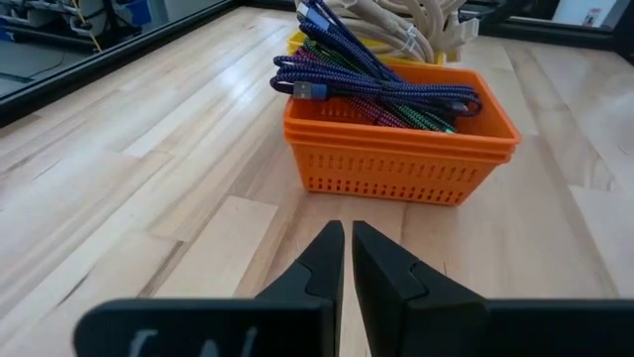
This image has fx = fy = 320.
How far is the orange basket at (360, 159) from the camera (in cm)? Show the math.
Real span ≈ 14.6 cm
Opposite edges: (285, 119), (517, 143)
Span in pixels = √((517 - 285)² + (143 - 119)²) = 233 px
Depth = focal length · real span / span in pixels = 320 · 14.6 / 233 = 20.1 cm
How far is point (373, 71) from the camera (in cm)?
24.3
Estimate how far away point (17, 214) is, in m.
0.230
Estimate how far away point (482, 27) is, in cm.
59.5
